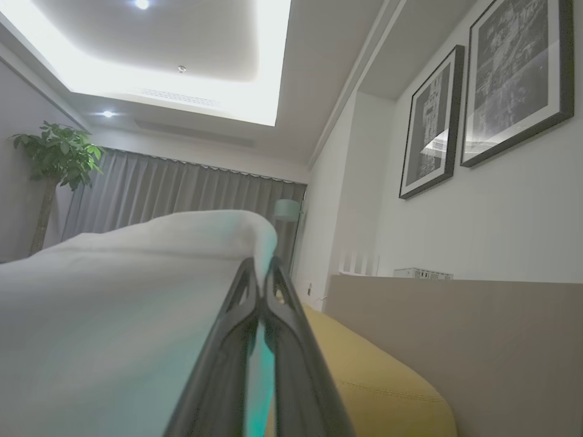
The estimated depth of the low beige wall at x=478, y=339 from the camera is 0.60 m.
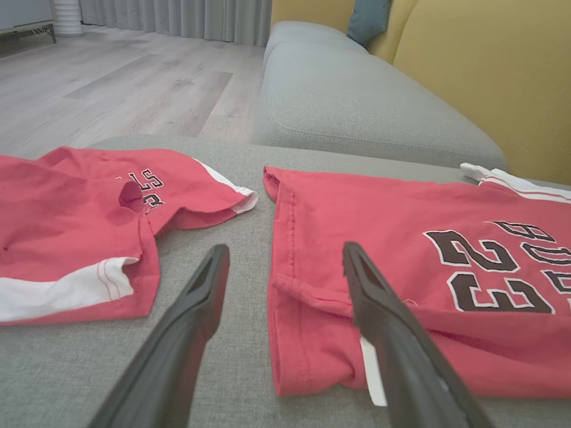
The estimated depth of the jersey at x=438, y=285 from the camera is 0.22 m.
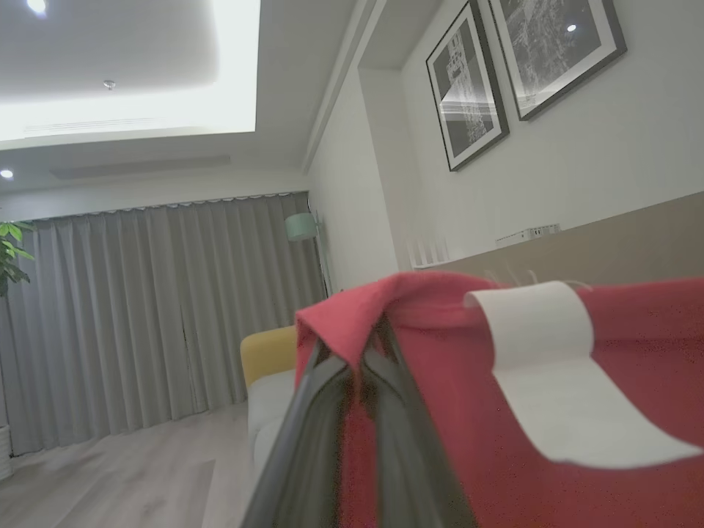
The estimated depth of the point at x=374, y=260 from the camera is 2.44 m.
